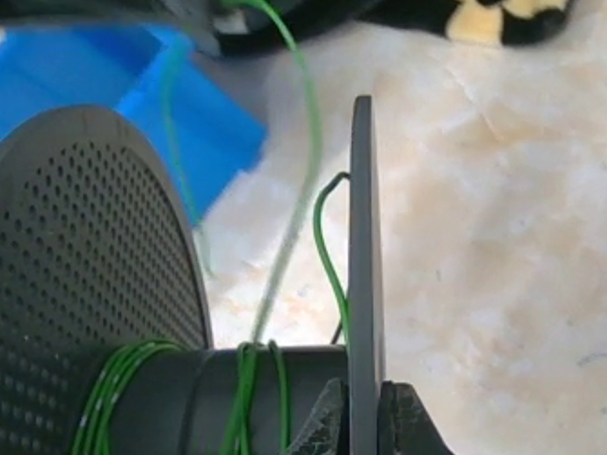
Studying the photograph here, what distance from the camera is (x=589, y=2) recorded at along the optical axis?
18.32 inches

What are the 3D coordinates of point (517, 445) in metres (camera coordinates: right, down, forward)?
(0.111, 0.113, 0.391)

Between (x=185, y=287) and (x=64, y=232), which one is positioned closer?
(x=64, y=232)

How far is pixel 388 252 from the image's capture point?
0.475 m

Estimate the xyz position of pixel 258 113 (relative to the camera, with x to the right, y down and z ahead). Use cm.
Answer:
(-3.0, -8.0, 57.5)

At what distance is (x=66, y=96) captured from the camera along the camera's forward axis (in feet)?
1.965

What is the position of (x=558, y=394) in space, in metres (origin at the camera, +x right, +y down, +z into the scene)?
(0.132, 0.086, 0.389)

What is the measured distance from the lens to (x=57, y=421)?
0.155 meters

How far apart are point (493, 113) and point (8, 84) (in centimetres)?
33.3

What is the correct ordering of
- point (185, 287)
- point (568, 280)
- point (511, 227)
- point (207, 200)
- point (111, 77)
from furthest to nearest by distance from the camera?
point (111, 77) > point (207, 200) > point (511, 227) > point (568, 280) > point (185, 287)

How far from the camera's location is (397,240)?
47.5cm

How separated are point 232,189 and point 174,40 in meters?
0.125

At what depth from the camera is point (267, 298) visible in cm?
51.1

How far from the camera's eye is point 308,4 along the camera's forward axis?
0.546 m

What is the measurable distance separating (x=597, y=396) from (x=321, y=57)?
1.004ft

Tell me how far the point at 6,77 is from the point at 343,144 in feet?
0.776

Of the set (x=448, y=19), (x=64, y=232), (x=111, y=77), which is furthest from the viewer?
(x=111, y=77)

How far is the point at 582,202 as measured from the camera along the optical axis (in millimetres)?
420

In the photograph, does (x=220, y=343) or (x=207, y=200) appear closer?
(x=220, y=343)

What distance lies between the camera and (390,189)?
49.2 centimetres

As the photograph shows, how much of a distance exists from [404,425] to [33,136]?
90 millimetres

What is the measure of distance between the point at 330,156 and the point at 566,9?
177mm
